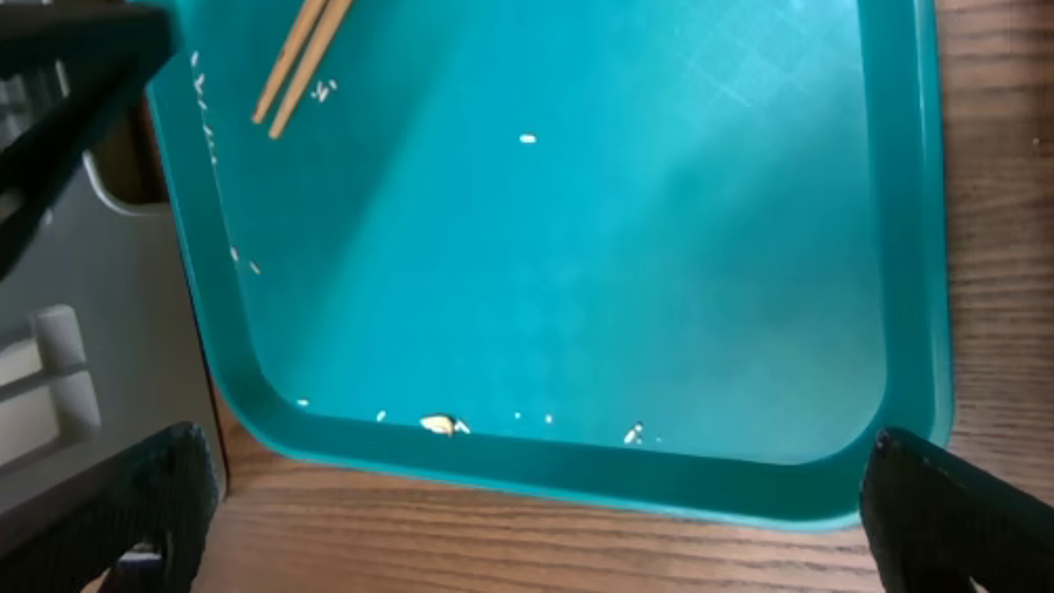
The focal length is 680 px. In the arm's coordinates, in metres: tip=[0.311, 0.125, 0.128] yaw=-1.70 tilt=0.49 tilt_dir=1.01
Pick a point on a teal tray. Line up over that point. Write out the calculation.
Teal tray: at (663, 269)
Spot straight below the gripper: (722, 239)
Error right in the image: about -0.019 m
Error up in the image: about -0.012 m
Image right, in the arm's axes = (cos(yaw), sin(yaw)) = (cos(-1.70), sin(-1.70)) = (-0.129, -0.992)
Image up, in the arm's axes = (-sin(yaw), cos(yaw)) = (0.992, -0.129)
Move = error right * image right + error up * image up = -0.019 * (-0.129, -0.992) + (-0.012) * (0.992, -0.129) = (-0.009, 0.020) m
Target = tip + move = (0.311, 0.125) + (-0.009, 0.020) = (0.302, 0.145) m
Distance to move = sqrt((-0.009)^2 + 0.020^2) = 0.022 m
Lined up before moving (within 0.02 m)? 0.022 >= 0.02, so no
